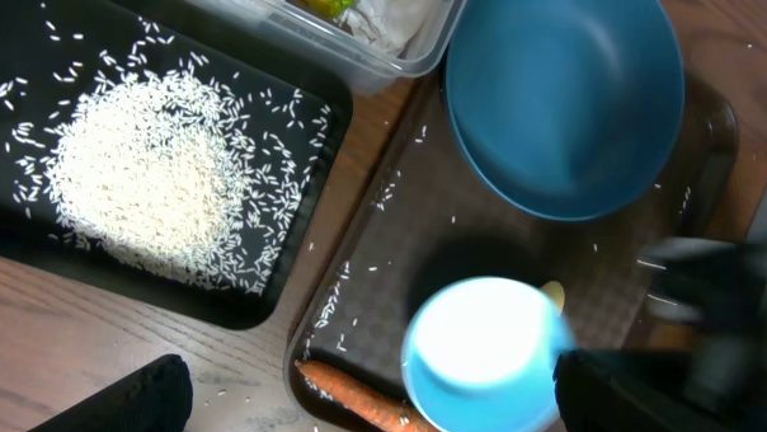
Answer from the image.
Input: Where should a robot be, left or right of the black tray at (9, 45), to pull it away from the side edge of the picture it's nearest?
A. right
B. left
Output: A. right
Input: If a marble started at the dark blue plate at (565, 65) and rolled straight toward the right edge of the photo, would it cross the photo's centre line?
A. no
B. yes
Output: A. no
